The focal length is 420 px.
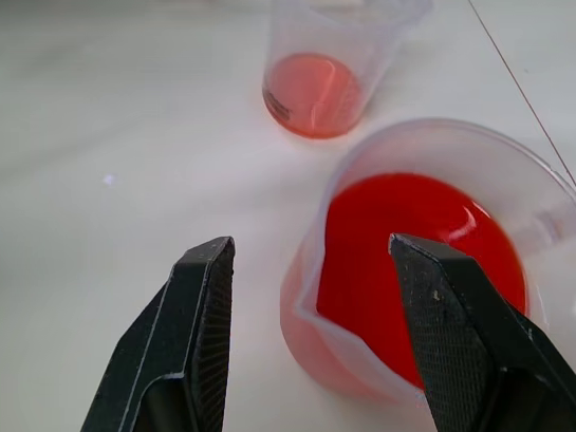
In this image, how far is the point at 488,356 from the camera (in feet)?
0.200

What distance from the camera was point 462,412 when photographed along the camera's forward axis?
68 millimetres

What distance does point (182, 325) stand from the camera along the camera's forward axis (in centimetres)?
6.4

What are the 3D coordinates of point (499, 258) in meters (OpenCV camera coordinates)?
(0.088, 0.018, 0.175)

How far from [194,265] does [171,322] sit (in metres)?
0.013

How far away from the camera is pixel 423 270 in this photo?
0.084 meters

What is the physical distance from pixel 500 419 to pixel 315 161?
20.1cm

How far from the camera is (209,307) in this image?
0.232 feet

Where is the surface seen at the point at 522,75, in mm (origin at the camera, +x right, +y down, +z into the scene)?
(173, -104, 311)

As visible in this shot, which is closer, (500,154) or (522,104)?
(500,154)

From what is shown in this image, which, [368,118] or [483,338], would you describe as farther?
[368,118]

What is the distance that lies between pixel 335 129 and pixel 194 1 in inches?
5.32

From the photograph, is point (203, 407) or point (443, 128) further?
point (443, 128)

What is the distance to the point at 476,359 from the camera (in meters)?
0.064

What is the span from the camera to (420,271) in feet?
0.281

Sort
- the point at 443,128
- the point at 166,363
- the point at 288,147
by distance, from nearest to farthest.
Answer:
the point at 166,363, the point at 443,128, the point at 288,147

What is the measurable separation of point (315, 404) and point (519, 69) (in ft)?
0.929

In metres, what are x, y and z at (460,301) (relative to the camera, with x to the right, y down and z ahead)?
(0.028, 0.014, 0.069)

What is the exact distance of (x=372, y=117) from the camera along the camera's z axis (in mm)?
269

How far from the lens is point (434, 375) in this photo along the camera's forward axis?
0.078 metres

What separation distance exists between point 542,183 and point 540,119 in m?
0.170

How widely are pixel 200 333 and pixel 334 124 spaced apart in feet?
0.676

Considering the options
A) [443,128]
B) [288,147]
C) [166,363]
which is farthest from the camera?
[288,147]
